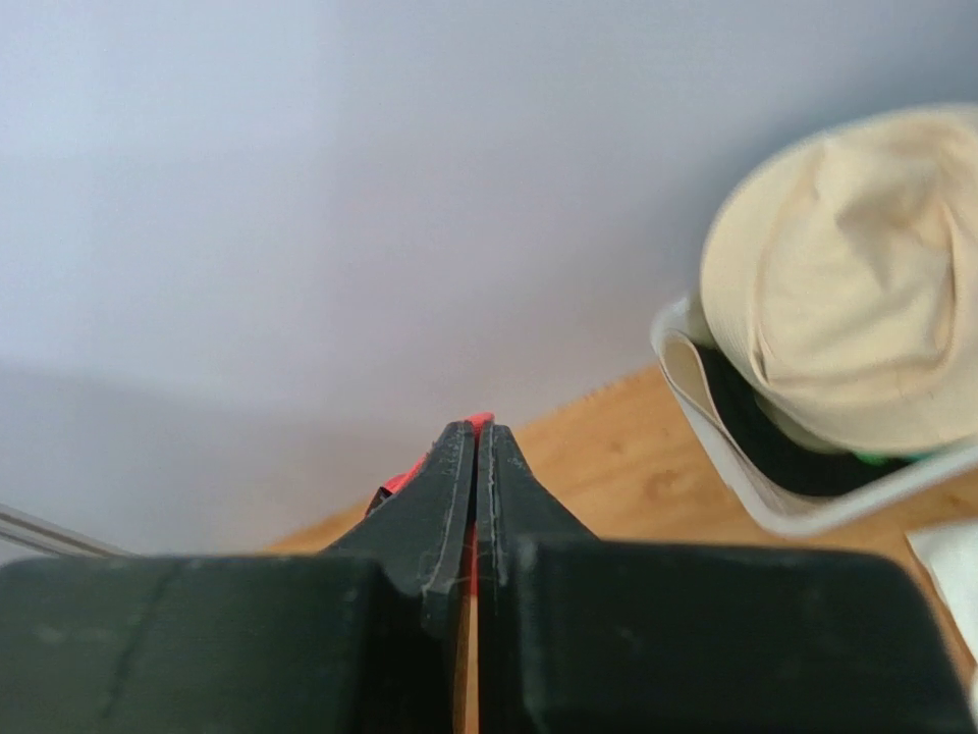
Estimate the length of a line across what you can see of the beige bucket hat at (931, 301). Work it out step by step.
True size: about 23.0 cm
Endpoints: (876, 117), (971, 436)
Size in pixels = sqrt((971 - 876)^2 + (436 - 117)^2) = 333 px
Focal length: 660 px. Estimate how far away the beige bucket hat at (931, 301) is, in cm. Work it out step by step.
Depth = focal length * true size / size in pixels = 660 * 23.0 / 333 = 45.6 cm
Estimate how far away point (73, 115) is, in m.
0.492
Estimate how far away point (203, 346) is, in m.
0.681
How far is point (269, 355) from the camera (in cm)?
70.0
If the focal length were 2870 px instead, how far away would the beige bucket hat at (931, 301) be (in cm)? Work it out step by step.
Depth = focal length * true size / size in pixels = 2870 * 23.0 / 333 = 198.2 cm
